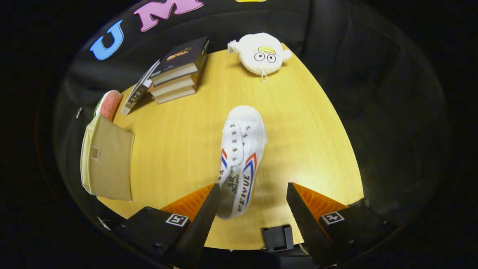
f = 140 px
Edge to edge, the white shoe spans 69 millimetres.
The segment joining the white plush toy seen at (x=259, y=47) and the white shoe seen at (x=244, y=137) has a length of 300 millimetres.
Comparing the white plush toy and the white shoe, the smaller distance from the camera belongs to the white shoe.
